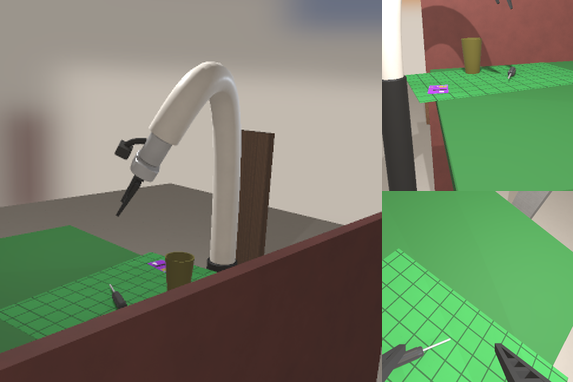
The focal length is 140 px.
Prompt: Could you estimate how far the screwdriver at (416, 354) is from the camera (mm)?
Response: 271 millimeters

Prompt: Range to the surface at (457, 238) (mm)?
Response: 450 millimeters

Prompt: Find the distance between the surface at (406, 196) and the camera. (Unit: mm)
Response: 466 millimeters

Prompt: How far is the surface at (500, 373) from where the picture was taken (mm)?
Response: 323 millimeters

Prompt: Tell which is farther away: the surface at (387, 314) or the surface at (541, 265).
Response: The surface at (541, 265)

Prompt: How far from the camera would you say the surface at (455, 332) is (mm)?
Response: 330 millimeters

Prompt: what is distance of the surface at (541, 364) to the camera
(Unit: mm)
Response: 358 millimeters

